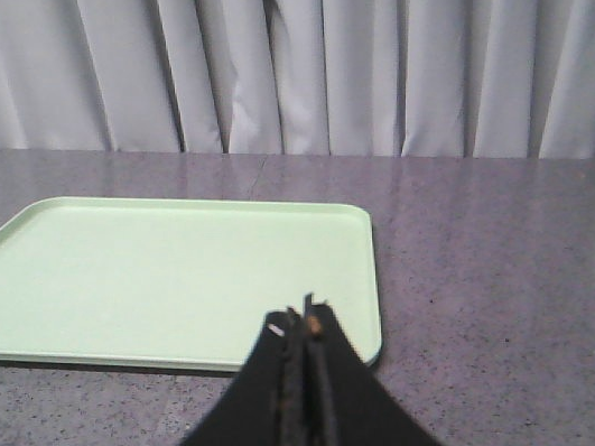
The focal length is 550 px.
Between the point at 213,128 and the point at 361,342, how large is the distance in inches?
19.02

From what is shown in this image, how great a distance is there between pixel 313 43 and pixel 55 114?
395mm

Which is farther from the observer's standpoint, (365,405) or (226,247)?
(226,247)

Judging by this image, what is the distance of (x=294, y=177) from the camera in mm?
714

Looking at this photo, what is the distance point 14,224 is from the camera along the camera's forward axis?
571 mm

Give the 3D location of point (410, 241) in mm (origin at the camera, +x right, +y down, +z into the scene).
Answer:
(113, 18, 554)

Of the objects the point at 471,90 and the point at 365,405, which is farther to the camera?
the point at 471,90

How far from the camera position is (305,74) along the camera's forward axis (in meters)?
0.750

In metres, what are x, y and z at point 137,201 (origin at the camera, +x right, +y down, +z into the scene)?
(-0.179, -0.025, 0.616)

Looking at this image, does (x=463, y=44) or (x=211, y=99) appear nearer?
(x=463, y=44)

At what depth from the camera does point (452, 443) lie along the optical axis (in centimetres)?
33.2

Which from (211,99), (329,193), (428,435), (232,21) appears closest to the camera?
(428,435)

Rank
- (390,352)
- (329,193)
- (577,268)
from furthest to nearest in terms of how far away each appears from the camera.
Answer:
(329,193)
(577,268)
(390,352)

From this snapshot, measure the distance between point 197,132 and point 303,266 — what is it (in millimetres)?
372

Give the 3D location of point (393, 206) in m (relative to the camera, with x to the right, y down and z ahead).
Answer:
(0.110, -0.019, 0.629)

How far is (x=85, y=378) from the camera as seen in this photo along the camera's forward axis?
1.254ft

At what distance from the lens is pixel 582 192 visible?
0.664 m

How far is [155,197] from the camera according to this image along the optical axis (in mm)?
655

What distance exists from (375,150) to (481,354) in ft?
1.453

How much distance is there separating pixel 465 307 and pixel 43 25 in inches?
25.97

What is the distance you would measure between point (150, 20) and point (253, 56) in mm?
147

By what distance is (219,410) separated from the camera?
7.8 cm

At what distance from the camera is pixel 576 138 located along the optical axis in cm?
75.4
